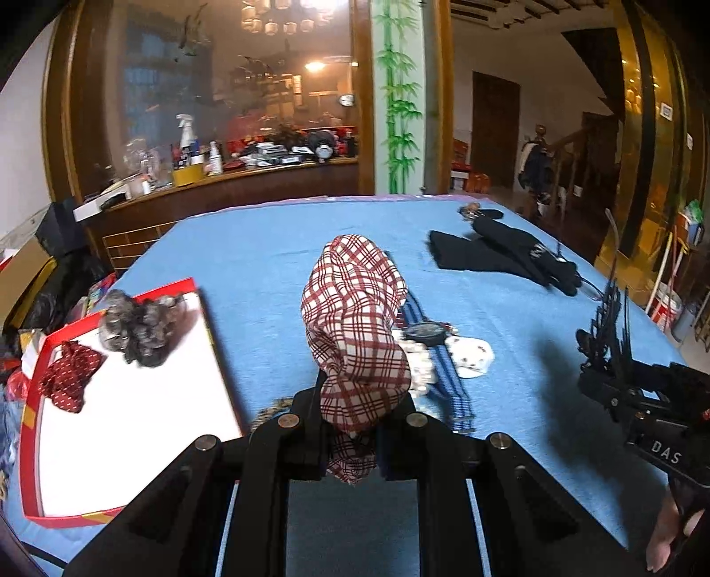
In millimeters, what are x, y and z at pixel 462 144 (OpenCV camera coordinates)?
(1766, -2474, 3661)

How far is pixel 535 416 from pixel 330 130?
92.9 centimetres

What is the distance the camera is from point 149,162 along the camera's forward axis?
0.639 metres

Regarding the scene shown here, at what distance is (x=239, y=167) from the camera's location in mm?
776

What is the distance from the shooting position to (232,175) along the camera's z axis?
700 mm

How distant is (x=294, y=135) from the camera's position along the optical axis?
0.735m

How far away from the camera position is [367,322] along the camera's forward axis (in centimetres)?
8.3

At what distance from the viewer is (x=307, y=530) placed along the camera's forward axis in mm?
119

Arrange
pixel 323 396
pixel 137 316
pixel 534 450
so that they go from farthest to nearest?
pixel 137 316
pixel 534 450
pixel 323 396

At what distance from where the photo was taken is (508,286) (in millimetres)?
327

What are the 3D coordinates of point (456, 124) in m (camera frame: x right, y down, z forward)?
(1.661, -2.772, 3.494)

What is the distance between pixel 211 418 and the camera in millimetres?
181

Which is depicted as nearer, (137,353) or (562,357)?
(137,353)

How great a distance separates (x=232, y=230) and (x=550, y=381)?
1.885ft

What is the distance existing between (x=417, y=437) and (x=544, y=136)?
3.590 m

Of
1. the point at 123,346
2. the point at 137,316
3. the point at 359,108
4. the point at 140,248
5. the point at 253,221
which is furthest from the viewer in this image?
the point at 140,248

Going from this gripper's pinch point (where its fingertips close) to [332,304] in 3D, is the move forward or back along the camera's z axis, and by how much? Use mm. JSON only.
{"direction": "back", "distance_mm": 41}

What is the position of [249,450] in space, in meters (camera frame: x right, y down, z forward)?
(-0.028, 0.041, 0.062)

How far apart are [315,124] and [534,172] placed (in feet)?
8.028

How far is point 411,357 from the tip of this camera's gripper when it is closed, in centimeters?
7.3

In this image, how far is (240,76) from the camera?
0.658 metres

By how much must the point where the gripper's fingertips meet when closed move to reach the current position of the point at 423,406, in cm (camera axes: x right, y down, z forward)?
(5.3, 4.8, 6.0)

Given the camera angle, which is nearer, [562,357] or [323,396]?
[323,396]

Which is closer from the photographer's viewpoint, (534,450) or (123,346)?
(534,450)

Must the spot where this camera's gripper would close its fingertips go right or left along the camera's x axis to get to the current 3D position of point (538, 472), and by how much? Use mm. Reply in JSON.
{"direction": "right", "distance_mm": 49}

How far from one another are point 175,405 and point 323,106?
0.929m

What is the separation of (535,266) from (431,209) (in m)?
0.310
